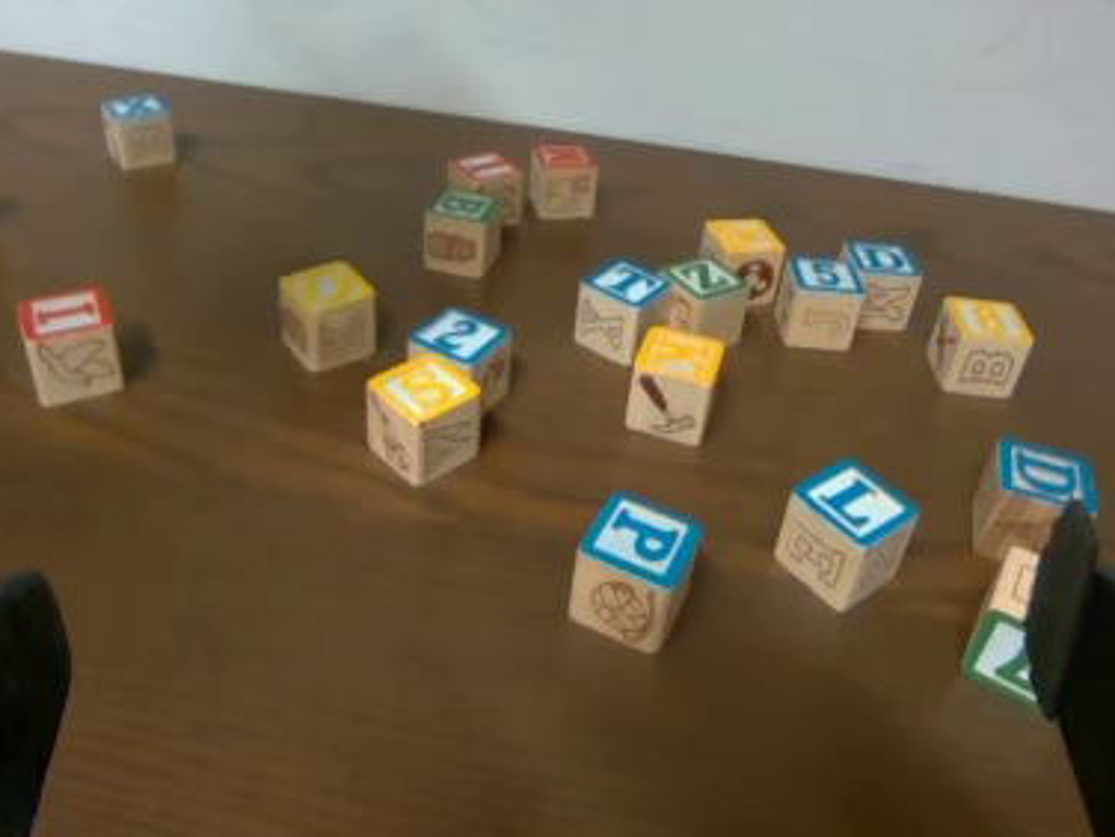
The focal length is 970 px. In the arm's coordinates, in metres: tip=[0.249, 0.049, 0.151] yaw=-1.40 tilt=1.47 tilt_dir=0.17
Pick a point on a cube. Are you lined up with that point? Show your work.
Cube: pixel (633, 568)
Where the gripper would land, going straight down: below the picture
Error right in the picture ≈ 0.032 m
Error up in the picture ≈ 0.139 m
Picture right, in the arm's axes = (cos(yaw), sin(yaw)) = (cos(-1.40), sin(-1.40)) = (0.170, -0.985)
Picture up, in the arm's axes = (-sin(yaw), cos(yaw)) = (0.985, 0.170)
Move = error right × picture right + error up × picture up = 0.032 × (0.170, -0.985) + 0.139 × (0.985, 0.170) = (0.142, -0.008) m
Goal = tip + move = (0.249, 0.049) + (0.142, -0.008) = (0.391, 0.041) m
Distance to move = √(0.142² + (-0.008)²) = 0.142 m
Lined up (within 0.02 m)? 0.142 ≥ 0.02, so no
